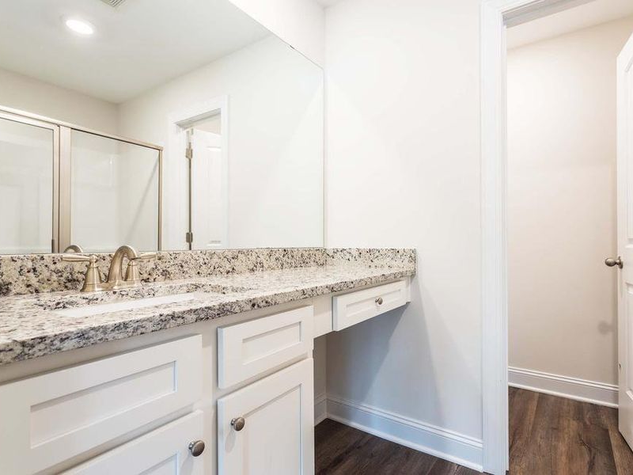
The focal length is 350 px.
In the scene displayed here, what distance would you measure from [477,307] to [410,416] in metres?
0.63

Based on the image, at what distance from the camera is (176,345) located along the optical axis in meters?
0.67

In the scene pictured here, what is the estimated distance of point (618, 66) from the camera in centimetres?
170

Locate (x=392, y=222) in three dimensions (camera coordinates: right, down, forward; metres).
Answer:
(0.37, -0.07, 1.72)

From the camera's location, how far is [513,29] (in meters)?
2.14

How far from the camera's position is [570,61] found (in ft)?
7.09

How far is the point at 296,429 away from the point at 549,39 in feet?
8.82

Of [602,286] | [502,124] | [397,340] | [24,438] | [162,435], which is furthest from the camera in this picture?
[602,286]

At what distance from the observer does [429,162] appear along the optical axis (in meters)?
1.62

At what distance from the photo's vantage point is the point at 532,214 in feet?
7.49

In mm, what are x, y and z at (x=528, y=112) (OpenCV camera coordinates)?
(1406, -829, 2291)

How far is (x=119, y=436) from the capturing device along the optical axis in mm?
591

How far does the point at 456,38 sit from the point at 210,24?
106cm

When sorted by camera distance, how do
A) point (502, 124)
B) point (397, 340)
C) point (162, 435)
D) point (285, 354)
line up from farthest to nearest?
point (397, 340) → point (502, 124) → point (285, 354) → point (162, 435)

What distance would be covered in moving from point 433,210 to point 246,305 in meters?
1.09

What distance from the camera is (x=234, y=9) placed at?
148 cm

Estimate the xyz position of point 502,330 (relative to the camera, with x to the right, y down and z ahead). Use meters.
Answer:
(0.77, 0.38, 1.43)

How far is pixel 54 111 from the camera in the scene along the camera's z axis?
100cm

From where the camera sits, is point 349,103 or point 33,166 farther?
point 349,103

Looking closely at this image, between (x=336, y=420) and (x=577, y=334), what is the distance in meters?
1.56

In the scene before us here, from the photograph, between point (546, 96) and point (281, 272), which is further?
point (546, 96)

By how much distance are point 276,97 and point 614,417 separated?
248 centimetres
